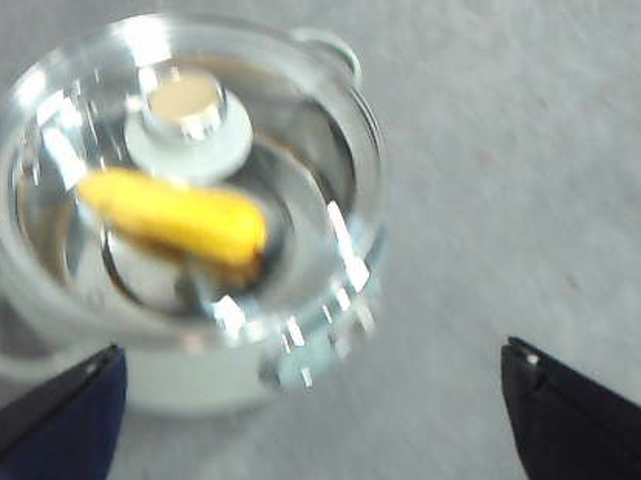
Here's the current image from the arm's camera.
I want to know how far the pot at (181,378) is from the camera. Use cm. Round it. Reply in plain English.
From the viewpoint of this photo, the pot at (181,378) is 41 centimeters away.
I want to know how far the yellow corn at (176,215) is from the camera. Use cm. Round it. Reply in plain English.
From the viewpoint of this photo, the yellow corn at (176,215) is 48 centimeters away.
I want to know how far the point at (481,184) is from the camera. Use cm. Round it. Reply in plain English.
From the viewpoint of this photo, the point at (481,184) is 60 centimeters away.
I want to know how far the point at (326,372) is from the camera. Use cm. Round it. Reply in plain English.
From the viewpoint of this photo, the point at (326,372) is 51 centimeters away.
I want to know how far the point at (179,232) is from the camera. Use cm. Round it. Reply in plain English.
From the viewpoint of this photo, the point at (179,232) is 48 centimeters away.
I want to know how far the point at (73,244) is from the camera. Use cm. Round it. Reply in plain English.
From the viewpoint of this photo, the point at (73,244) is 48 centimeters away.
